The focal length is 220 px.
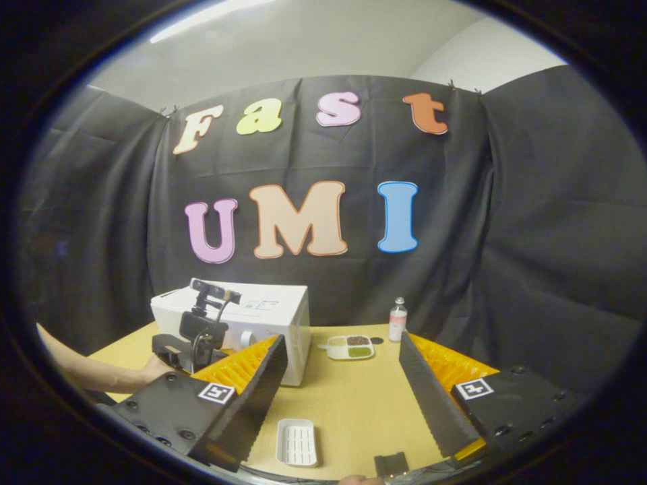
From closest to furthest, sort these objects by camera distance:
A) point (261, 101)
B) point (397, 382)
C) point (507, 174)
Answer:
point (397, 382)
point (507, 174)
point (261, 101)

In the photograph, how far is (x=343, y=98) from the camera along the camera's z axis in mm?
792

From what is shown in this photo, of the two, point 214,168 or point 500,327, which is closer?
point 500,327

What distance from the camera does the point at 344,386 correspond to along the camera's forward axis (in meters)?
0.464

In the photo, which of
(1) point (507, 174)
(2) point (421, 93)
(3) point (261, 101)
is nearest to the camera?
(1) point (507, 174)

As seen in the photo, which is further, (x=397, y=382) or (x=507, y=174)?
(x=507, y=174)

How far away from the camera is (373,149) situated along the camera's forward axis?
0.782m

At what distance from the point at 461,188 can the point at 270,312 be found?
84.9cm

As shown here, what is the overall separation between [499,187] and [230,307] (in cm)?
106.3

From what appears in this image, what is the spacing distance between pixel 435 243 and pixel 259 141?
89.5 centimetres

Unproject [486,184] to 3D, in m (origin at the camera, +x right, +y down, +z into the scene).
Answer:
(0.683, -0.287, 0.694)

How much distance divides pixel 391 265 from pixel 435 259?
0.591ft

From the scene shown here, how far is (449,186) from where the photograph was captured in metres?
0.745

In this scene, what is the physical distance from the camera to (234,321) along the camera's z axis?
430 mm

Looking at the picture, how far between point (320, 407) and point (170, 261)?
98.5 cm

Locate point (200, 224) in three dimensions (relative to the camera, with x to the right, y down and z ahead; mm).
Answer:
(-556, -93, 857)

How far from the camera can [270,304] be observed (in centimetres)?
54.2

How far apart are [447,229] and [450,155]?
0.369 meters

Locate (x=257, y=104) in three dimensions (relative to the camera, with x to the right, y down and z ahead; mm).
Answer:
(-348, -779, 826)

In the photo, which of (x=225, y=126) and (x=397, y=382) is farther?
(x=225, y=126)

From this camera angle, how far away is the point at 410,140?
29.71 inches

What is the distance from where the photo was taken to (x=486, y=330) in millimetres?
657

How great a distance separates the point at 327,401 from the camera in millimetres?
401
